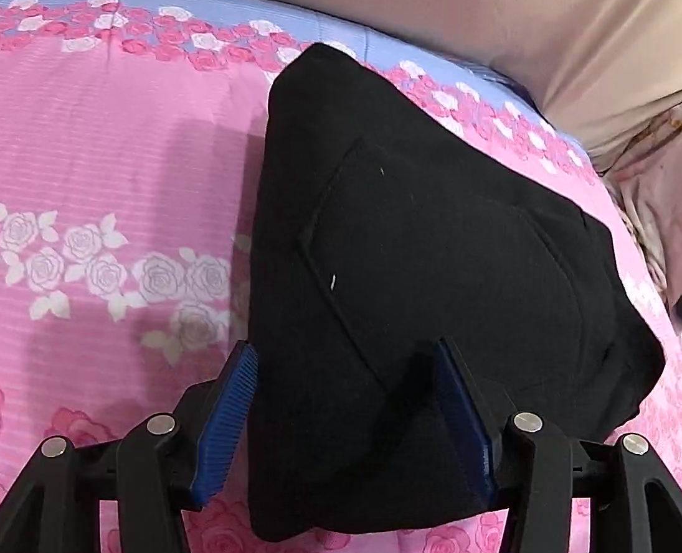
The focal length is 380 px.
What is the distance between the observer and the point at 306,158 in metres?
0.162

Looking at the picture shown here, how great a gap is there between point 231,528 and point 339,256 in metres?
0.118

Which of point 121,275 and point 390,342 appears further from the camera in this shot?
point 121,275

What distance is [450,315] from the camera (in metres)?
0.150

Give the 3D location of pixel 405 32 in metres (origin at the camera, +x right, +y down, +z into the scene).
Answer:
(0.089, -0.337, 0.452)

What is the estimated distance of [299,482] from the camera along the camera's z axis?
4.51 inches

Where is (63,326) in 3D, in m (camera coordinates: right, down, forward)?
(-0.121, 0.024, 0.137)

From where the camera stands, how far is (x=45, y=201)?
159 mm

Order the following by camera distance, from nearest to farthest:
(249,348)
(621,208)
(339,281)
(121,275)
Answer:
1. (249,348)
2. (339,281)
3. (121,275)
4. (621,208)

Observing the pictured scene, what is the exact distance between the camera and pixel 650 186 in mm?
540

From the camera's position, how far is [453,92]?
1.482ft

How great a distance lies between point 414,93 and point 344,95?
264 millimetres

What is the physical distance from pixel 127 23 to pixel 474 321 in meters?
0.390

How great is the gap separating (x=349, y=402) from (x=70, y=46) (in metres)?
0.348

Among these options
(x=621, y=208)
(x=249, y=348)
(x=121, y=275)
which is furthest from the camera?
(x=621, y=208)

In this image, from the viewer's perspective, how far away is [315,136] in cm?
16.8

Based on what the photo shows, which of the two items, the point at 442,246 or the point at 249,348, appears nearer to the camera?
the point at 249,348

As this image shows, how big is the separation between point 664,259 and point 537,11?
502 mm

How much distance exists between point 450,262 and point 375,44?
404mm

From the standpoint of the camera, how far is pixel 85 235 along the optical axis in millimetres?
162

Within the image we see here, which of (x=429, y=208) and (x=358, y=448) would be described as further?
(x=429, y=208)

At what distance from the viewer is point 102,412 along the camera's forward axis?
12.8cm

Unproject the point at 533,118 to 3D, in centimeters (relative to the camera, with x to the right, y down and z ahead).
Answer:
(32.0, -25.8, 54.4)
